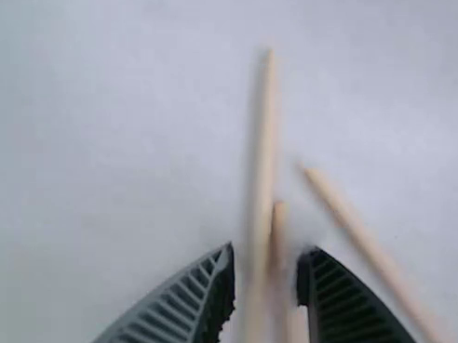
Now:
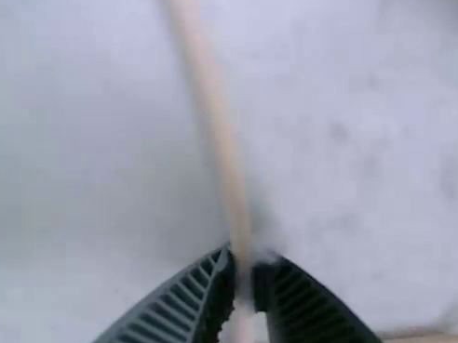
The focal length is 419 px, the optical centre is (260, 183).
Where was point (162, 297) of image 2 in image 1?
on the gripper
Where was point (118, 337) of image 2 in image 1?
on the gripper
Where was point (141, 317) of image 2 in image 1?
on the gripper
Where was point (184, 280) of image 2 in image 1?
on the gripper
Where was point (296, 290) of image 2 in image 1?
on the gripper
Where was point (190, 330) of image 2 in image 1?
on the gripper
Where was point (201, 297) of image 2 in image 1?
on the gripper
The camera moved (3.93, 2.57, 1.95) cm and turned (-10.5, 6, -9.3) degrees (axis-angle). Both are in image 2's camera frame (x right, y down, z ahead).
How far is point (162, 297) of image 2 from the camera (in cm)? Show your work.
Match in image 1: it moves with the camera, so can't triangulate
Estimated depth ≈ 10.5 cm
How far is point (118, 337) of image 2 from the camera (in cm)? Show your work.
Match in image 1: it moves with the camera, so can't triangulate
Estimated depth ≈ 9.3 cm
